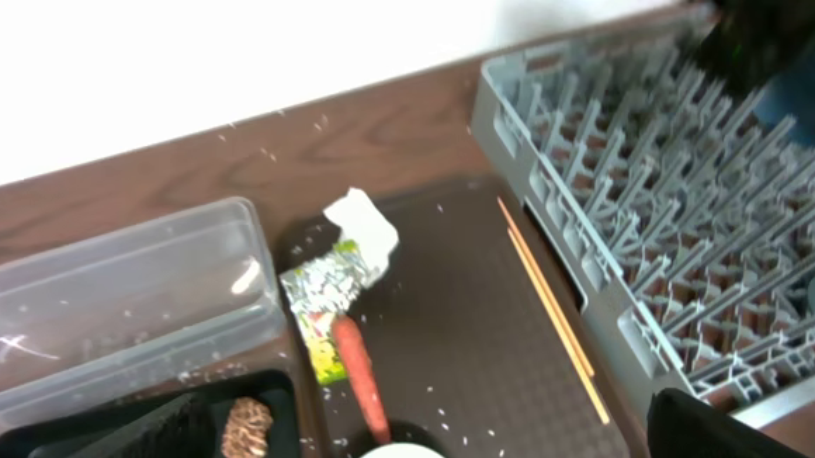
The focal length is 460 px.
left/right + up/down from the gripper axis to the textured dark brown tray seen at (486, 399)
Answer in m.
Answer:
Right: 0.056 m, down: 0.264 m.
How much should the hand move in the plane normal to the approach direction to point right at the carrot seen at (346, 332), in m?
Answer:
Left: 0.087 m, down: 0.205 m.
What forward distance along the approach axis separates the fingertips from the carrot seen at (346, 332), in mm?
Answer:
312 mm.
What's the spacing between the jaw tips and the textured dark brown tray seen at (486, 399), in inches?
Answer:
15.3 in.
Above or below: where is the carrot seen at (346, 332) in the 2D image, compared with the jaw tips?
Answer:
Above.
